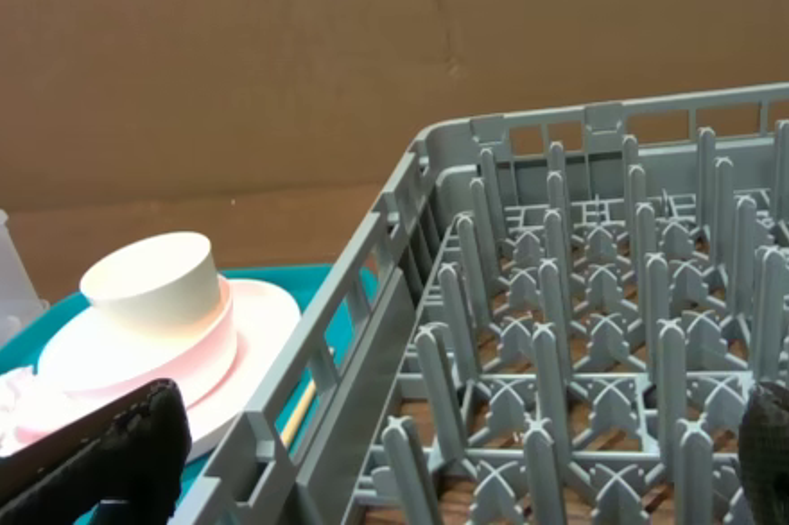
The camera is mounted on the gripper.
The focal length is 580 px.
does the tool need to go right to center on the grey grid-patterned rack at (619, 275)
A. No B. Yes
B
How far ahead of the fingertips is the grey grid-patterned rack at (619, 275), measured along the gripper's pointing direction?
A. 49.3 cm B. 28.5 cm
B
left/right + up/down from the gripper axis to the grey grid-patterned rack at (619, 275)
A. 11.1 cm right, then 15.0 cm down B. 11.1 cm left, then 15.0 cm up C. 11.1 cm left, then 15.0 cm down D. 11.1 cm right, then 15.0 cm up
A
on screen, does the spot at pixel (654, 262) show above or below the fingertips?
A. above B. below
A
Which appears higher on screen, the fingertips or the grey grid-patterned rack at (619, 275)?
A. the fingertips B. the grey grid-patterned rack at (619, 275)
B
